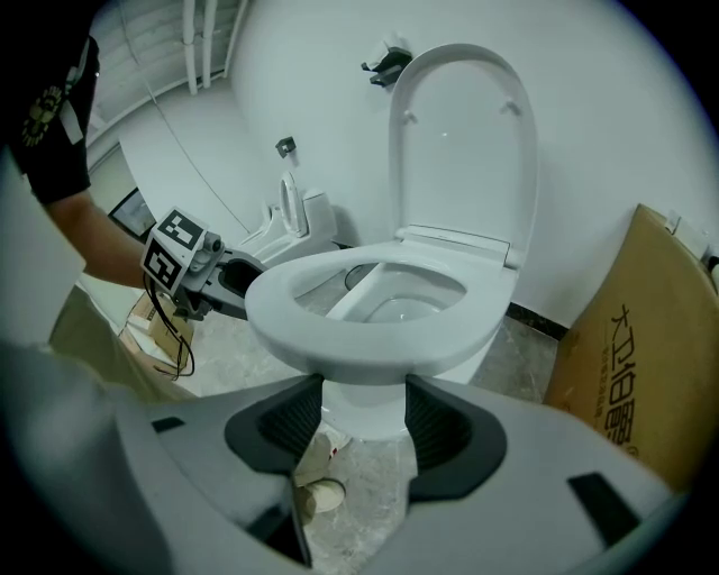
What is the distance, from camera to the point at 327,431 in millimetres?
545

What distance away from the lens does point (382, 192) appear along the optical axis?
867mm

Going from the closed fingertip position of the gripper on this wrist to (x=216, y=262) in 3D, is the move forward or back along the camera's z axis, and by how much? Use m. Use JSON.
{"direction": "forward", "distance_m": 0.099}

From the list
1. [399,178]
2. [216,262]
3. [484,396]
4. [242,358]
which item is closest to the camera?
[484,396]

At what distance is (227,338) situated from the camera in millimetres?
1143

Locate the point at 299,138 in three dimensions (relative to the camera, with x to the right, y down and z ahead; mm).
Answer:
(-496, -1185, 1000)

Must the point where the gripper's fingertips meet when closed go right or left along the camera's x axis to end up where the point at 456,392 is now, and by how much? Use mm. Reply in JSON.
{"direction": "right", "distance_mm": 54}

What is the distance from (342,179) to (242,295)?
1.113m

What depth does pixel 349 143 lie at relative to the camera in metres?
0.768

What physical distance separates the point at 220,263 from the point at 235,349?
46.79 inches

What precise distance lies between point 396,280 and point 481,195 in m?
0.320

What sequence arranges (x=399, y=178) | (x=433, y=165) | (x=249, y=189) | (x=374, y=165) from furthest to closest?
1. (x=249, y=189)
2. (x=374, y=165)
3. (x=399, y=178)
4. (x=433, y=165)

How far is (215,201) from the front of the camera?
5.290 feet

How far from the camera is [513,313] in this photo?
2.246 feet

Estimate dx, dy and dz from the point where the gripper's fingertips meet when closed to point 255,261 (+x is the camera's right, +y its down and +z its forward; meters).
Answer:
(-0.180, -0.106, 0.156)

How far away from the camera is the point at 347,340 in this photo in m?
0.116

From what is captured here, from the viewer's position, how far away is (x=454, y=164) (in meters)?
0.346

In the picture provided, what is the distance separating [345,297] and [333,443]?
58.0 centimetres

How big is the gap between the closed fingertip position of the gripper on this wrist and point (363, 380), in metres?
0.009

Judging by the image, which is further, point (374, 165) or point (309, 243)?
point (309, 243)

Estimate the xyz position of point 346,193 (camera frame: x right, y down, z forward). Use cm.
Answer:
(-11.8, -68.5, 108.2)

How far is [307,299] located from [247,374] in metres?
0.661

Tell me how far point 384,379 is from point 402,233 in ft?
1.676

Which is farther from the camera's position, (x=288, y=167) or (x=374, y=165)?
(x=288, y=167)

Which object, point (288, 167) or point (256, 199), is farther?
point (256, 199)

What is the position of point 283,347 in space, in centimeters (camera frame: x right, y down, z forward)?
(-5.8, 4.0, 11.3)

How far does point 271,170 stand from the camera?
1664 mm
